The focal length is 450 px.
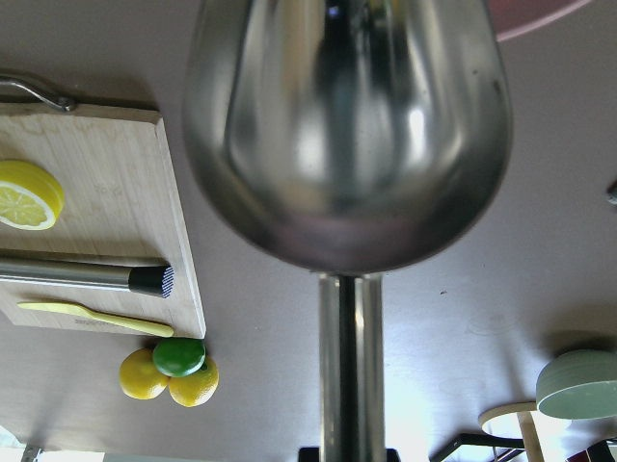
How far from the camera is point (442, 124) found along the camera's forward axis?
0.098 meters

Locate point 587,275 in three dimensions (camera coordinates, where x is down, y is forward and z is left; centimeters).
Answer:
(4.7, 45.0, -28.1)

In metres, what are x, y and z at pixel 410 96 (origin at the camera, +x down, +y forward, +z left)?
(-0.028, 0.094, -0.021)

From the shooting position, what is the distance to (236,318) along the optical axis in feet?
1.798

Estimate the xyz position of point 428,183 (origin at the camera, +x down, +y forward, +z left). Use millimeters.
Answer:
(-11, 102, -27)

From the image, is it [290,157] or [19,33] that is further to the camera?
[19,33]

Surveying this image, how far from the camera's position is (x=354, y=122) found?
0.093 metres

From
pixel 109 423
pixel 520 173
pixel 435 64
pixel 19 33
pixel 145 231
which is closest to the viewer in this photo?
pixel 435 64

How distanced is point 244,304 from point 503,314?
30.0cm

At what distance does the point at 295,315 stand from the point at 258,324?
0.054 metres

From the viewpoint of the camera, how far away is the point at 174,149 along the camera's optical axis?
35.1 centimetres

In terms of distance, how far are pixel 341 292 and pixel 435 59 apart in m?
0.057

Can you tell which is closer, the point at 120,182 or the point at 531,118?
the point at 531,118

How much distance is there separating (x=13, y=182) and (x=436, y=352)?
50.9cm

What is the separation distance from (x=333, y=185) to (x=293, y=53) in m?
0.028

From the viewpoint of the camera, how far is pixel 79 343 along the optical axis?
0.619 meters

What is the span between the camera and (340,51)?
89mm

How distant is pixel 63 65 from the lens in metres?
0.302

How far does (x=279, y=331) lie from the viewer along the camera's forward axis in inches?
22.39

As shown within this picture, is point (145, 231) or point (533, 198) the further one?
point (145, 231)

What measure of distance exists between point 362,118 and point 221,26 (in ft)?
0.128

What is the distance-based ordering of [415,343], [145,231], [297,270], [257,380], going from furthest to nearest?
[257,380]
[415,343]
[297,270]
[145,231]

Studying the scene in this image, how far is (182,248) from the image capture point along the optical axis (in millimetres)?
424
